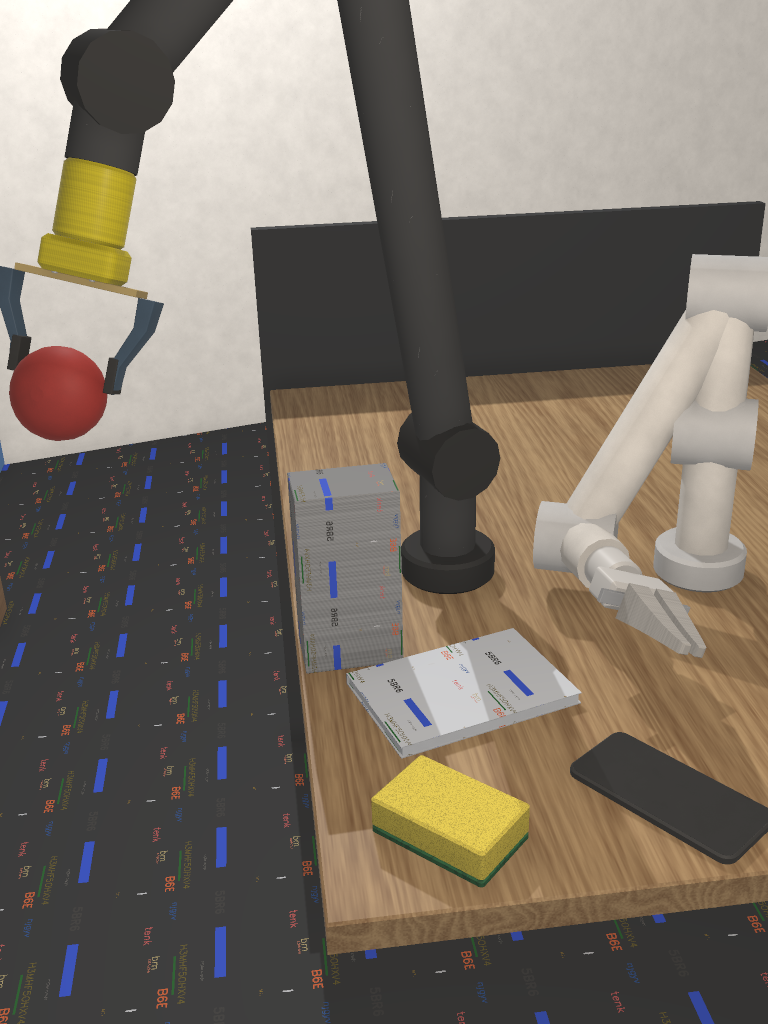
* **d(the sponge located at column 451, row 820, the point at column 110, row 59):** 63.5 centimeters
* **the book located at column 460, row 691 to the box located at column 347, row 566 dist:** 15.0 centimeters
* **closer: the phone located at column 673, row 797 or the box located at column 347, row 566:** the phone
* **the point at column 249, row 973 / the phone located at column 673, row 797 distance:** 94.8 centimeters
